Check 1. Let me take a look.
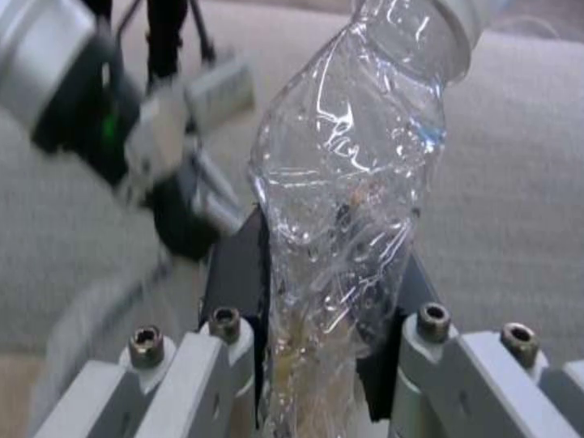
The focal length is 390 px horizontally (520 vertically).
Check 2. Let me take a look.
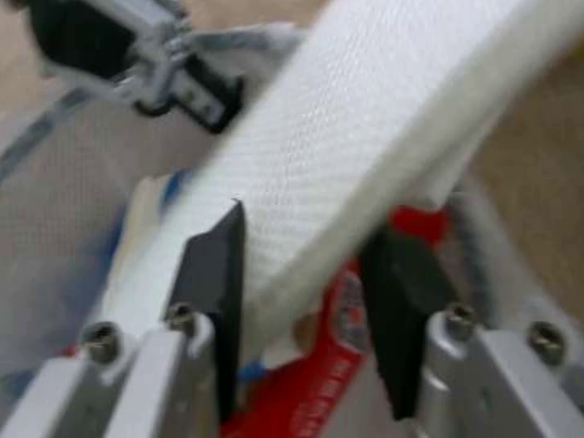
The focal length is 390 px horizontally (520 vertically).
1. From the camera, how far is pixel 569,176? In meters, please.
About 0.66 metres from the camera.
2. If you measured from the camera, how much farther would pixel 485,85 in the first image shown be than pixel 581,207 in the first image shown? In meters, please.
Around 0.61 metres deeper.
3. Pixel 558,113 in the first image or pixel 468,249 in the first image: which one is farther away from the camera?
Pixel 558,113 in the first image is further away.
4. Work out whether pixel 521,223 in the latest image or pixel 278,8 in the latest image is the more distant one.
Pixel 278,8 in the latest image sits farther back.
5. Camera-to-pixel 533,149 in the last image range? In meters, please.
0.69 metres.
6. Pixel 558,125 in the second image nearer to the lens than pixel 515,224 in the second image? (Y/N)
N
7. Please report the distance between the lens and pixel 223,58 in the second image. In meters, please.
The camera is 0.19 metres from pixel 223,58 in the second image.
